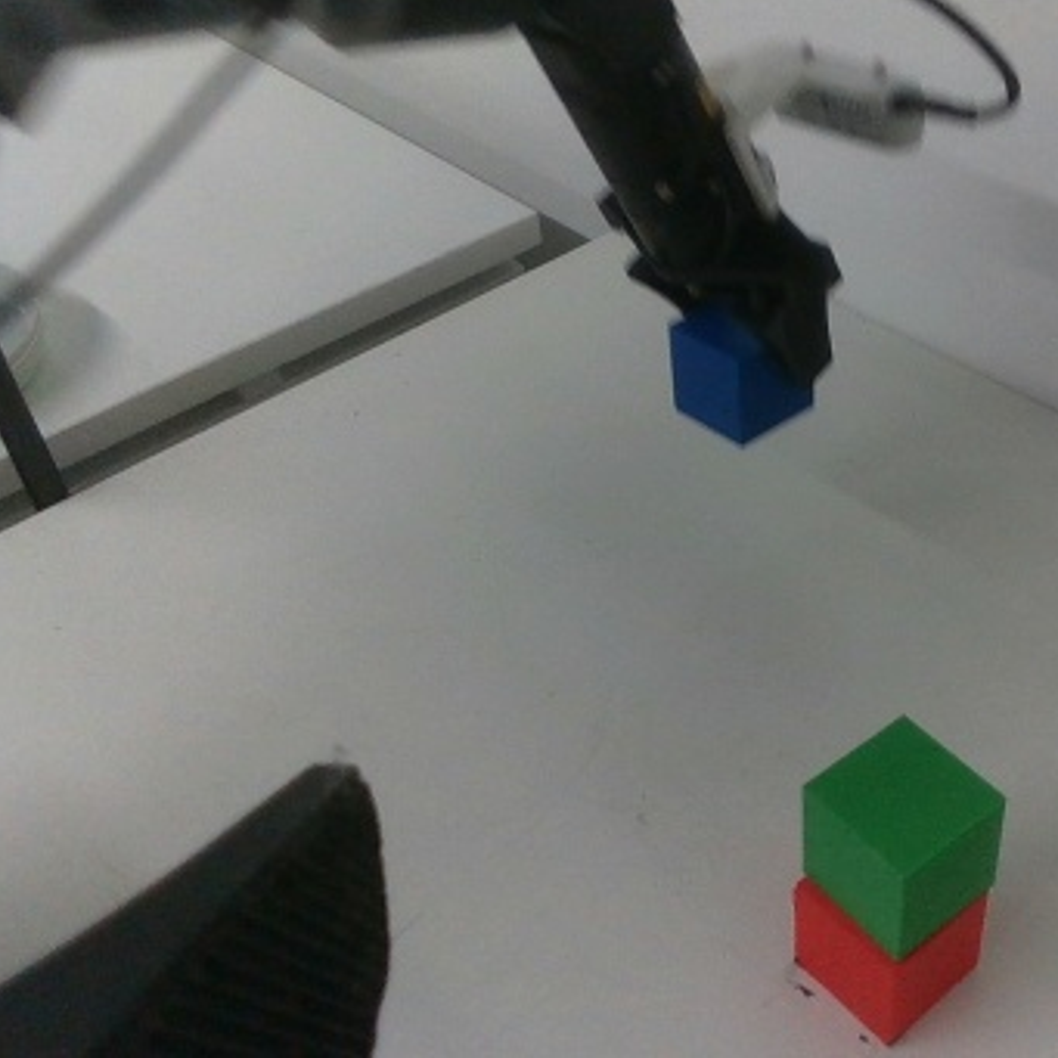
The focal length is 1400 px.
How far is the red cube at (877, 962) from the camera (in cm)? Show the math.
Real size ≈ 6.5 cm
Edges: (796, 955), (969, 971)
Size in pixels = √((969 − 796)² + (971 − 955)²) = 174 px
Distance = focal length × real size ÷ size in pixels = 1400 × 6.5 ÷ 174 = 52.3 cm
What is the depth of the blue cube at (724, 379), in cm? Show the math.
Real size ≈ 6.6 cm
Edges: (670, 328), (774, 426)
Size in pixels = √((774 − 670)² + (426 − 328)²) = 143 px
Distance = focal length × real size ÷ size in pixels = 1400 × 6.6 ÷ 143 = 64.6 cm
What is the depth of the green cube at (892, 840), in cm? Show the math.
Real size ≈ 6.6 cm
Edges: (834, 902), (963, 767)
Size in pixels = √((963 − 834)² + (902 − 767)²) = 187 px
Distance = focal length × real size ÷ size in pixels = 1400 × 6.6 ÷ 187 = 49.4 cm
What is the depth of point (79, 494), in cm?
78.2
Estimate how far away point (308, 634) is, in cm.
69.7
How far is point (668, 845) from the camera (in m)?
0.60
